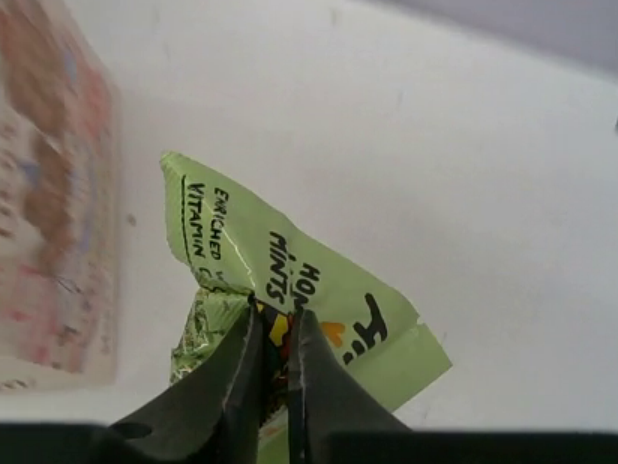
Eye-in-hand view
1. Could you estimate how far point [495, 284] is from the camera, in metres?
about 0.359 m
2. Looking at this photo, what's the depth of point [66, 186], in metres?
about 0.307 m
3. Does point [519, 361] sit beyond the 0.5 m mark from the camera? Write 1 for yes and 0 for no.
0
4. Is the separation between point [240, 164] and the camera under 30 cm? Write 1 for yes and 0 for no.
0
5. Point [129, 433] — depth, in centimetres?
about 7.3 cm
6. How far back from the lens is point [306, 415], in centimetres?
about 8.3 cm
